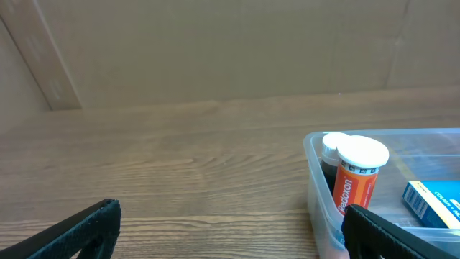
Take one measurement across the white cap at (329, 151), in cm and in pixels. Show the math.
True size: about 3.1 cm
Endpoints: (325, 162), (337, 132)
Size in pixels = sqrt((337 - 325)^2 + (162 - 132)^2) = 32 px
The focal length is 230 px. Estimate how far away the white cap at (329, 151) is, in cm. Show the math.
Depth = focal length * true size / size in pixels = 230 * 3.1 / 32 = 22.3 cm
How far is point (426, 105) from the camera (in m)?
0.51
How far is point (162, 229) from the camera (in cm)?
28.5
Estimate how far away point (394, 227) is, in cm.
7.1
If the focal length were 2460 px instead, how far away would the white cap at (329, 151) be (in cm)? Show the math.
Depth = focal length * true size / size in pixels = 2460 * 3.1 / 32 = 238.3 cm
